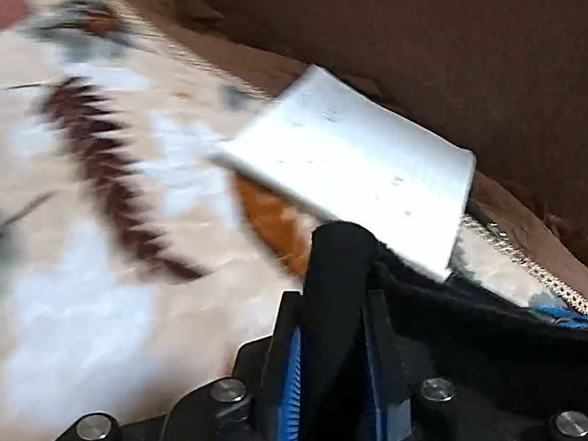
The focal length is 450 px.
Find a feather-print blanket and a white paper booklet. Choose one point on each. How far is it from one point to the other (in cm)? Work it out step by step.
Feather-print blanket: pixel (14, 266), depth ≈ 21.3 cm
White paper booklet: pixel (354, 165), depth ≈ 37.6 cm
Gap in the image plane ≈ 21.7 cm
Depth gap = 37.6 − 21.3 = 16.3 cm
Straight-line distance = √(gap in the image plane² + depth gap²) = √(21.7² + 16.3²) = 27.1 cm
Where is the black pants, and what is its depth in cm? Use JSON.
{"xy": [339, 295], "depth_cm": 12.8}
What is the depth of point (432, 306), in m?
0.13
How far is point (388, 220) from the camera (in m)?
0.34
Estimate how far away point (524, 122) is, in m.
0.41
